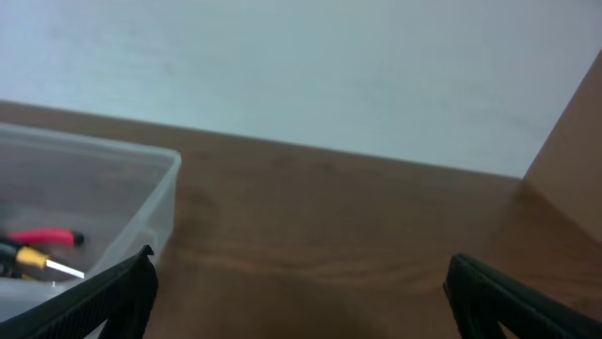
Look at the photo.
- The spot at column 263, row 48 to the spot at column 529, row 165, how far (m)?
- About 0.617 meters.
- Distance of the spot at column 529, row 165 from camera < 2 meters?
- Yep.
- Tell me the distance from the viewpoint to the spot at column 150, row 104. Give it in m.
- About 0.592 meters.
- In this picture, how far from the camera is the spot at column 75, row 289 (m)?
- About 0.070 meters.
